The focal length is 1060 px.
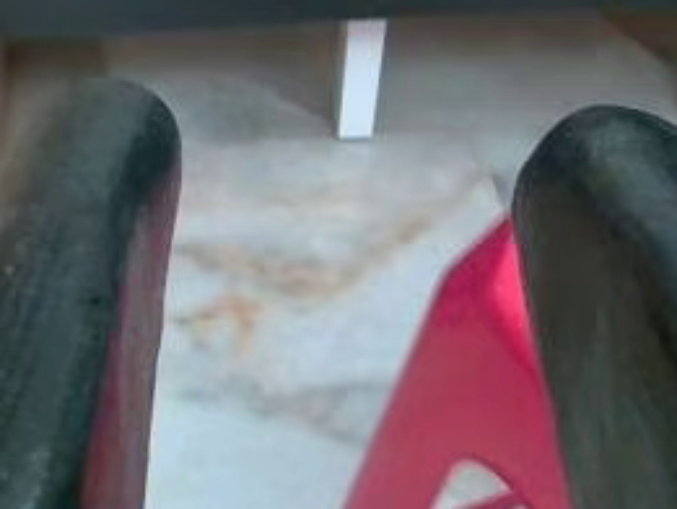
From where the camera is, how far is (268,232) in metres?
1.01

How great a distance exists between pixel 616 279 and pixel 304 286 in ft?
2.92

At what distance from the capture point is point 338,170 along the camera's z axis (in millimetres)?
1081

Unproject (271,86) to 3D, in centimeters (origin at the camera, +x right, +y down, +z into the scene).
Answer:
(-7.7, -18.7, 116.4)

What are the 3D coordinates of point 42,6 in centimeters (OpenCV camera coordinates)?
(-23.7, -19.7, 81.0)

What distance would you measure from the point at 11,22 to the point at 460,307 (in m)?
0.56

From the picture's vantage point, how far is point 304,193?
1.05 metres

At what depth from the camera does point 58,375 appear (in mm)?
63

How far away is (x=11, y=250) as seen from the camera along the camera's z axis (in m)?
0.07

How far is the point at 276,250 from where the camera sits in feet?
3.27

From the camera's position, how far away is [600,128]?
9.8 centimetres

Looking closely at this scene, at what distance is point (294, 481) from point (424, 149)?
41.7cm

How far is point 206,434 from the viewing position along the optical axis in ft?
2.81

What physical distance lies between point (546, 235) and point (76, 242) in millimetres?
49

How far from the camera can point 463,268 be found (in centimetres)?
40.6

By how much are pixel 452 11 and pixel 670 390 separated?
85.6cm

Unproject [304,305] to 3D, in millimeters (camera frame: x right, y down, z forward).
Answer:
(-32, 44, 956)

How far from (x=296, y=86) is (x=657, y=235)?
3.627 ft
